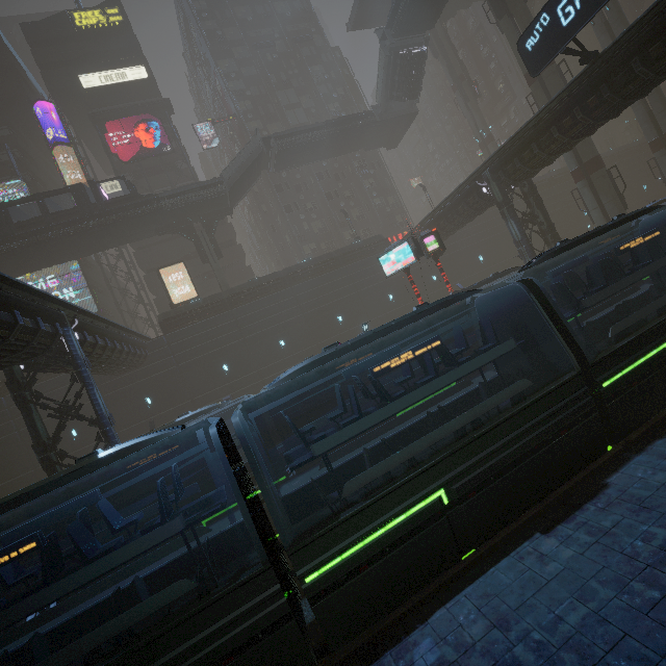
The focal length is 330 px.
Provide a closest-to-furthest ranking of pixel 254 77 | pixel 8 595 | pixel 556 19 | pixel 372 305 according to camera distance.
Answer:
pixel 556 19 → pixel 8 595 → pixel 372 305 → pixel 254 77

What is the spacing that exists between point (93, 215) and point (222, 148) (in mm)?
40080

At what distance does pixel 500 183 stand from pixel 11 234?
38.0 m

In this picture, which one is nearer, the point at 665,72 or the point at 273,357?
the point at 665,72

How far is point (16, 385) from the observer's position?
14.8 m

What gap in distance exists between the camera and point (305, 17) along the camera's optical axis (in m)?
50.0

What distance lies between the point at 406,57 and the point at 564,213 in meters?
26.7

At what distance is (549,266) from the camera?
17.7m

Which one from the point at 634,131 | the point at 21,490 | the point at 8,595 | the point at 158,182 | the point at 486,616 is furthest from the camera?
the point at 634,131

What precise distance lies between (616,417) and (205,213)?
36.2 m

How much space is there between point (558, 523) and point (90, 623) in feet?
33.9

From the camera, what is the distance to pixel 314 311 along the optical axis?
32.2 meters

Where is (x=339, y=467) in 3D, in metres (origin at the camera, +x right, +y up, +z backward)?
(0.19, -3.69, -9.12)

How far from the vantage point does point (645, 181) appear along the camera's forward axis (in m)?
46.4

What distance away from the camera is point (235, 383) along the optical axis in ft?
96.8

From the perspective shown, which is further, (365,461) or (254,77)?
(254,77)

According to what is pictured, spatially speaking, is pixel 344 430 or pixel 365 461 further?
pixel 365 461

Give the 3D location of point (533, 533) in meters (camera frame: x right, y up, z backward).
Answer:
(4.19, -4.19, -6.96)

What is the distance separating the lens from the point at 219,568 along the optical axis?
808cm

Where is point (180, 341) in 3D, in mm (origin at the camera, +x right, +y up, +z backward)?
(-13226, -767, -28891)

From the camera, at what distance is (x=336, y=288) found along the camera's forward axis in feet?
109

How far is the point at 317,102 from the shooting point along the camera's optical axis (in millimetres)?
47875

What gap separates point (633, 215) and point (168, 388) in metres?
30.8
